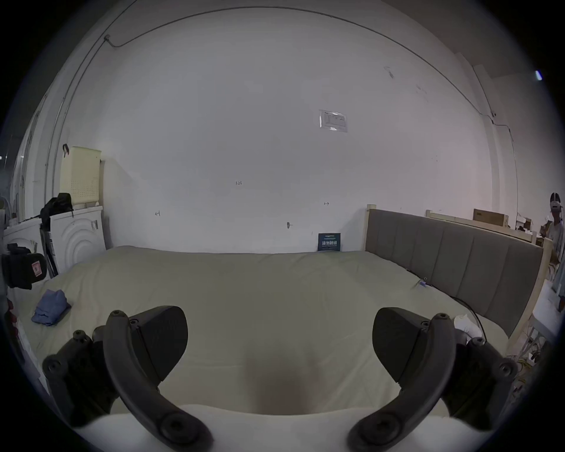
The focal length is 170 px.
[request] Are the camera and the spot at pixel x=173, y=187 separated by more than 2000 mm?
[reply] No
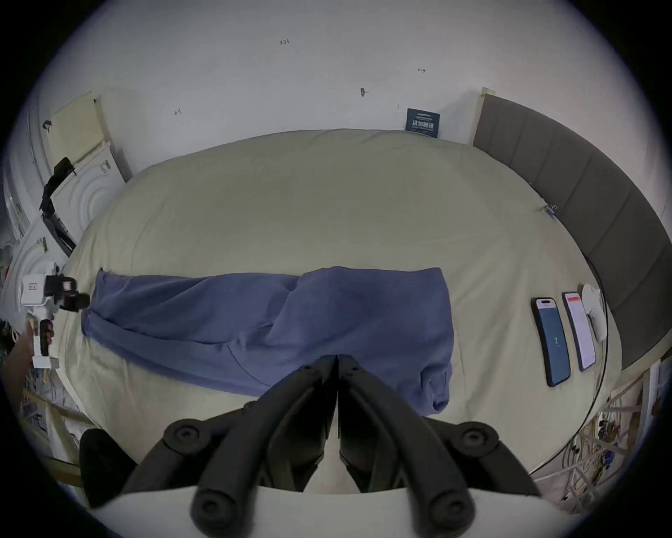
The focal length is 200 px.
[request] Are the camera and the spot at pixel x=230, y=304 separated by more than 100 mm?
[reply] Yes
